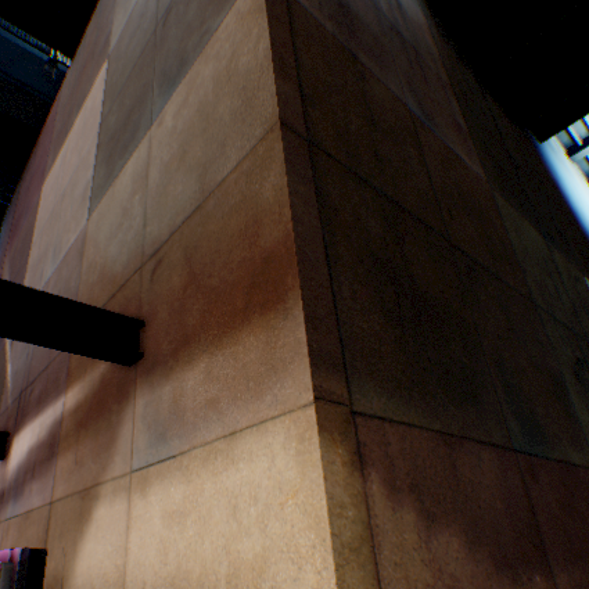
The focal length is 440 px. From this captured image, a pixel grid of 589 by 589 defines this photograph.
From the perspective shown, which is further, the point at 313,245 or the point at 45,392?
the point at 45,392

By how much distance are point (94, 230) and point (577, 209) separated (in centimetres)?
974

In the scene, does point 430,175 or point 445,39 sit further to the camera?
point 445,39

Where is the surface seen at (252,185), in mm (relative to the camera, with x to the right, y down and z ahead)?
(-237, -563, 2422)

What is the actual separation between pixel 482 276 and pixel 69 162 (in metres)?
6.02

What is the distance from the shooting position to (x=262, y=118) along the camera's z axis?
2.56 meters

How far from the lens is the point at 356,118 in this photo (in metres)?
3.26

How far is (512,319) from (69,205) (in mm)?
5389

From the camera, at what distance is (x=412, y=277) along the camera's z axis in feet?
9.02

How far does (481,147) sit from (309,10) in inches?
125

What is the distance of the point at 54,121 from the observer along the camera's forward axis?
9306mm

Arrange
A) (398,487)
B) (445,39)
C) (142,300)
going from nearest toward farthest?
(398,487)
(142,300)
(445,39)

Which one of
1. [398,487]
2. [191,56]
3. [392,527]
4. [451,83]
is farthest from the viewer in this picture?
[451,83]

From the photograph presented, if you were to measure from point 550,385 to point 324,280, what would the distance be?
2683 millimetres

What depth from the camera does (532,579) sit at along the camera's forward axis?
219cm

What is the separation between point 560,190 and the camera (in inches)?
379

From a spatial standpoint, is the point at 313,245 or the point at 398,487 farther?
the point at 313,245

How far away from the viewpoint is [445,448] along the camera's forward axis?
84.6 inches

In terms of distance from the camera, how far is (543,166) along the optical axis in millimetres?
9338

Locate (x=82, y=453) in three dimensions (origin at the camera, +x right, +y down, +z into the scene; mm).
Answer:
(-1628, 1220, 3100)

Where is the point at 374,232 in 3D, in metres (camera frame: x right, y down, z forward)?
(0.43, -0.33, 2.66)

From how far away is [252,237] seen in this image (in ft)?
7.43

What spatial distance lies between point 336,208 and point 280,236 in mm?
476
